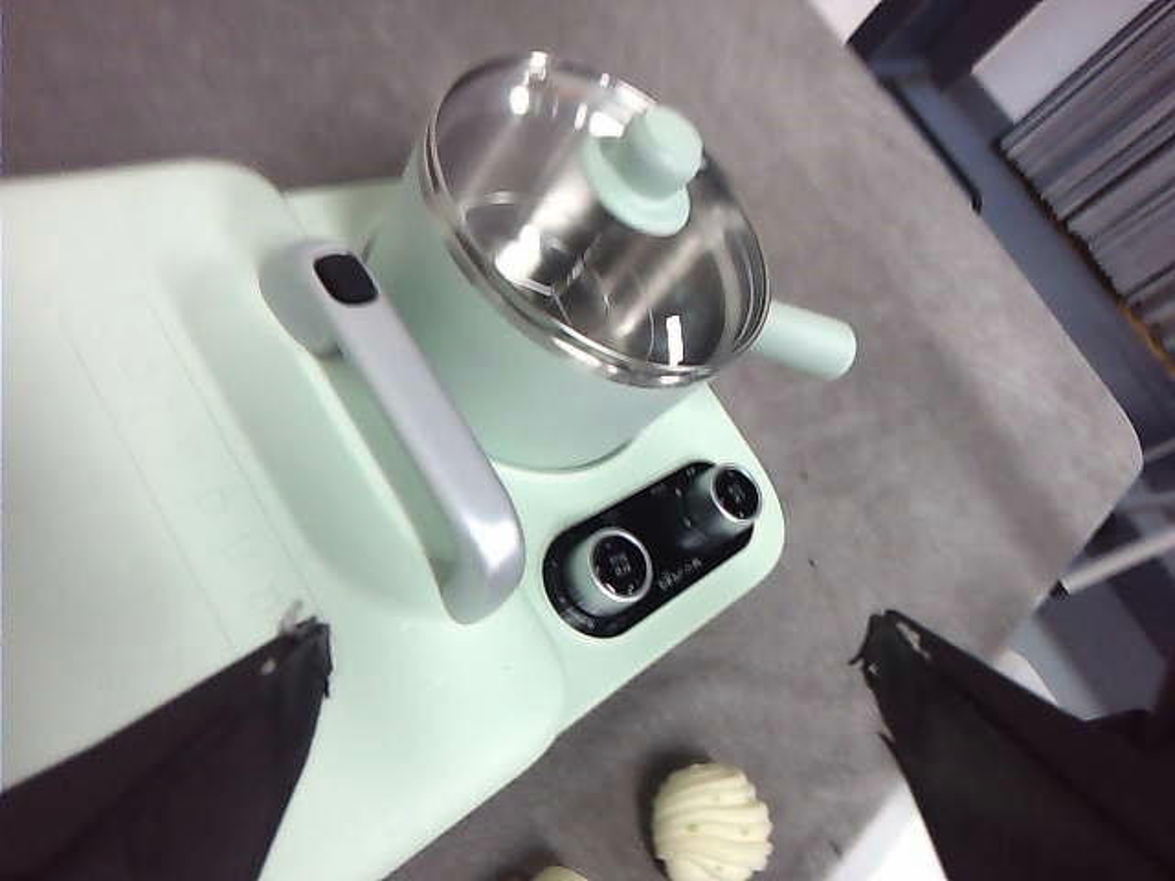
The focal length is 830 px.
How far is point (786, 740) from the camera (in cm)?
44.2
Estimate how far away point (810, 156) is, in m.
0.75
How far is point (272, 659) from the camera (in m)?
0.11
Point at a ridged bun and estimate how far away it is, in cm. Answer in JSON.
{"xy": [715, 819], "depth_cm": 36.5}
